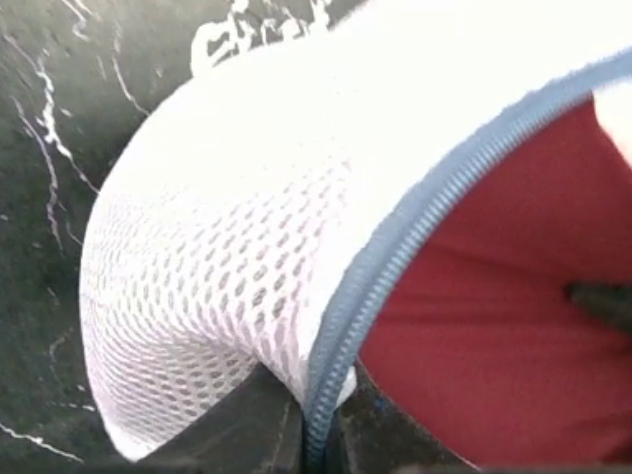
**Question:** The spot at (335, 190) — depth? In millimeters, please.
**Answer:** approximately 105 mm

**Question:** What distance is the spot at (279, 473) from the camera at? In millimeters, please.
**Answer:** approximately 74 mm

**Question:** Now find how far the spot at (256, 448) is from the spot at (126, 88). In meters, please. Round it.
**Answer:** approximately 0.18 m

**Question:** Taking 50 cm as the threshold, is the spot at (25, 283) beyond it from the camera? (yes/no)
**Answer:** no

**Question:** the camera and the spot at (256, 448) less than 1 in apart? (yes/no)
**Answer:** no

